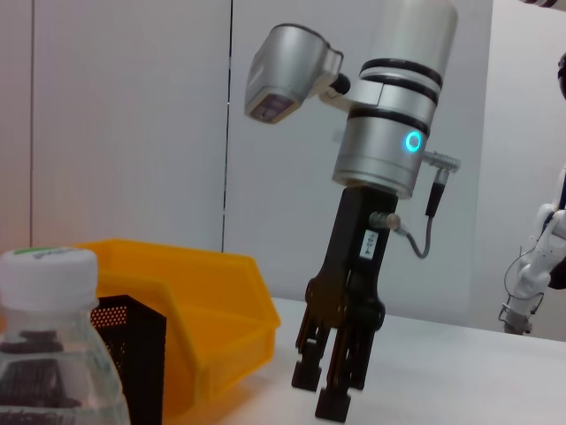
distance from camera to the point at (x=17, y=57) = 20.1 inches.
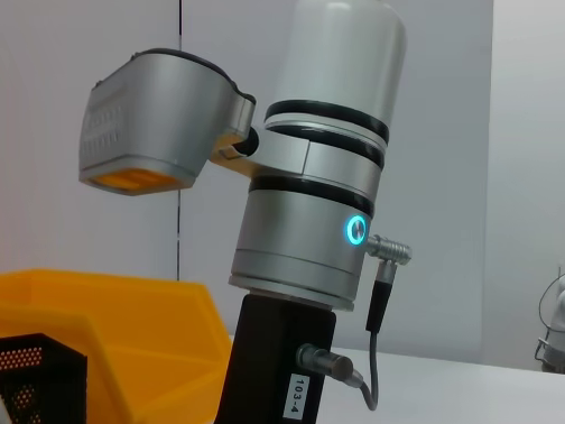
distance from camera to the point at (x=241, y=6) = 35.0 inches.
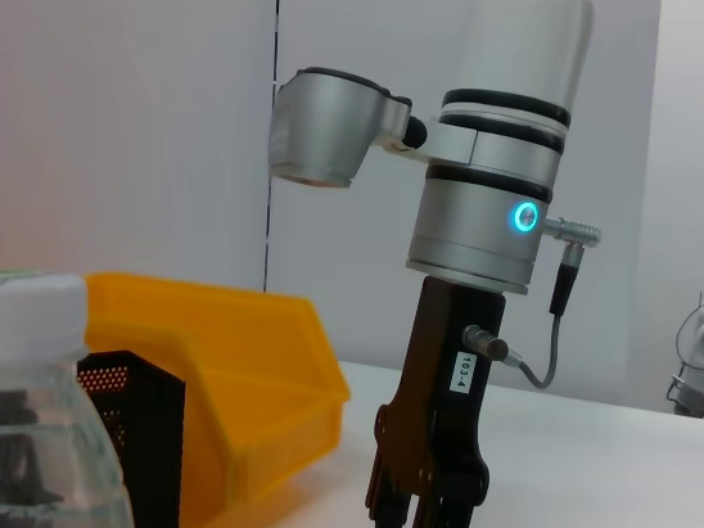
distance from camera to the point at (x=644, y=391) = 95.1 inches.
